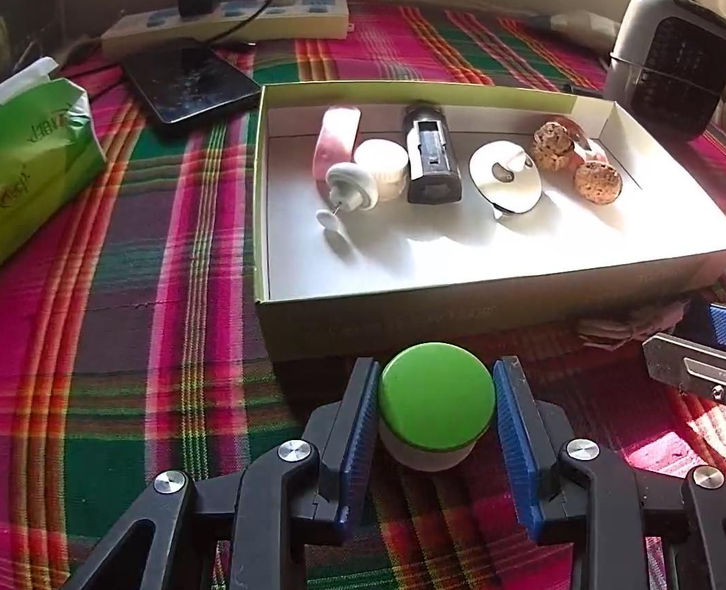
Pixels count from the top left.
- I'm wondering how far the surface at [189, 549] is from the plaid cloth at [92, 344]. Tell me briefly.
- Roughly 11.9cm in a straight line.
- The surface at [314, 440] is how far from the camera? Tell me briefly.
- Roughly 8.9cm from the viewpoint.
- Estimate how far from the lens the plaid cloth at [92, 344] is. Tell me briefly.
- About 14.9cm.
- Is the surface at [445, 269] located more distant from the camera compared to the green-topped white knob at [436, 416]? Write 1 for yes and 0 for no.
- 1
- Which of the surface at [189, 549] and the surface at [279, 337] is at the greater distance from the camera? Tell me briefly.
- The surface at [279, 337], I'd say.
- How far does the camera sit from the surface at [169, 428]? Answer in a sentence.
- It's 13.3cm away.
